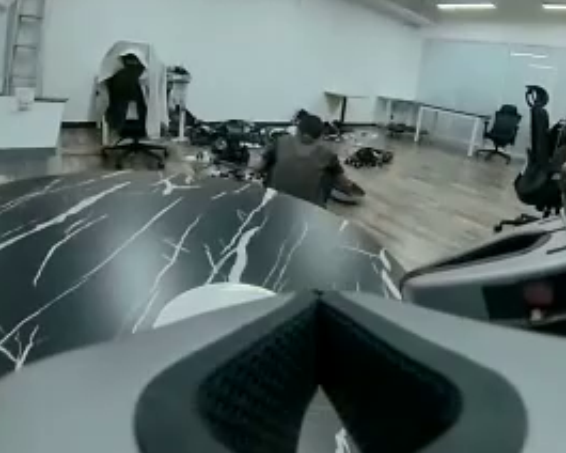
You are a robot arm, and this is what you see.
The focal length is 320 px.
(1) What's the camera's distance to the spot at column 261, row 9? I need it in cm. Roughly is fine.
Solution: 430 cm
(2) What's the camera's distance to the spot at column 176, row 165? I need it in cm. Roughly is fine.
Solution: 299 cm
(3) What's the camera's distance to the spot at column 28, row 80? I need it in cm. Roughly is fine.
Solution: 318 cm
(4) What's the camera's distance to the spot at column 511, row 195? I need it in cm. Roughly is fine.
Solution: 320 cm
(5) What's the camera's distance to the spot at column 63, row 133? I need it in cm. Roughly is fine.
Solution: 348 cm
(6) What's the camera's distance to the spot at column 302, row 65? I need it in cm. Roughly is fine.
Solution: 507 cm
